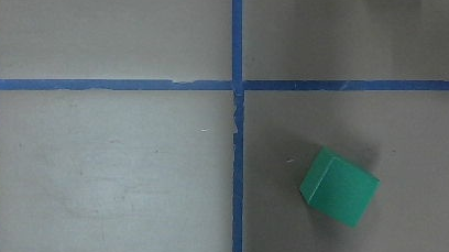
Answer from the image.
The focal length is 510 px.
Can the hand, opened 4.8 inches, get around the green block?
Yes
